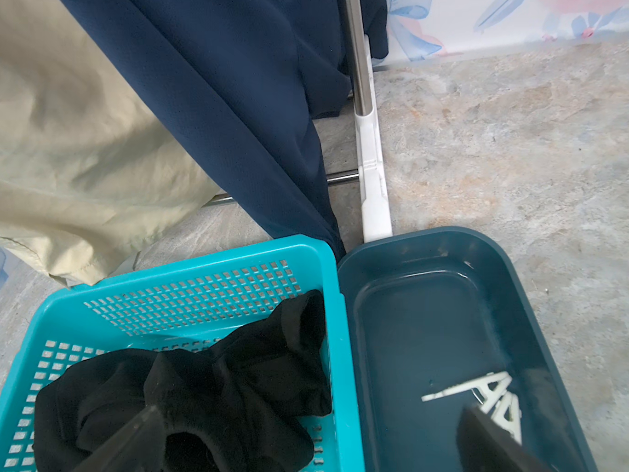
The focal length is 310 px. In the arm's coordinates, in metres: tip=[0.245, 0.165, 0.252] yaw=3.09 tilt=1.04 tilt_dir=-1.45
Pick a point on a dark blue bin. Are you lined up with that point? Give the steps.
Dark blue bin: at (421, 259)
Going straight down, the gripper lands at: (390, 443)
Offset right in the picture ≈ 0.054 m
Offset up in the picture ≈ 0.161 m
Picture right, in the arm's axes = (cos(yaw), sin(yaw)) = (cos(3.09), sin(3.09)) = (-0.999, 0.052)
Picture up, in the arm's axes = (-sin(yaw), cos(yaw)) = (-0.052, -0.999)
Move = offset right × picture right + offset up × picture up = 0.054 × (-0.999, 0.052) + 0.161 × (-0.052, -0.999) = (-0.062, -0.158) m
Target = tip + move = (0.245, 0.165) + (-0.062, -0.158) = (0.183, 0.007) m
Length of the move = √((-0.062)² + (-0.158)²) = 0.170 m
Lined up (within 0.02 m)? 0.170 ≥ 0.02, so no
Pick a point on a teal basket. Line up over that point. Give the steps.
Teal basket: at (202, 279)
Going straight down, the gripper lands at: (390, 443)
Offset right in the picture ≈ -0.173 m
Offset up in the picture ≈ 0.139 m
Picture right, in the arm's axes = (cos(yaw), sin(yaw)) = (cos(3.09), sin(3.09)) = (-0.999, 0.052)
Picture up, in the arm's axes = (-sin(yaw), cos(yaw)) = (-0.052, -0.999)
Move = offset right × picture right + offset up × picture up = -0.173 × (-0.999, 0.052) + 0.139 × (-0.052, -0.999) = (0.166, -0.148) m
Target = tip + move = (0.245, 0.165) + (0.166, -0.148) = (0.411, 0.017) m
Length of the move = √(0.166² + (-0.148)²) = 0.222 m
Lined up before the move (within 0.02 m)? 0.222 ≥ 0.02, so no
